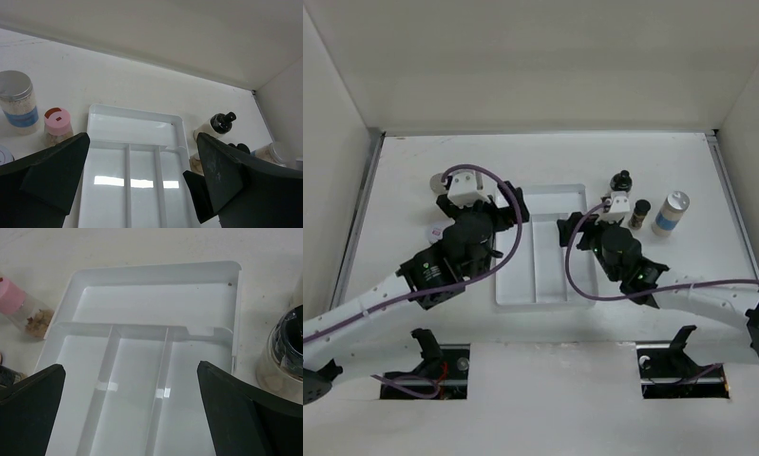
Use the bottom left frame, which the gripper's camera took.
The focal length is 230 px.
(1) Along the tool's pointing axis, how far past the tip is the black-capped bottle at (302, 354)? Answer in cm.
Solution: 1.4 centimeters.
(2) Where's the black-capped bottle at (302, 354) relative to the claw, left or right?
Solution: Right.
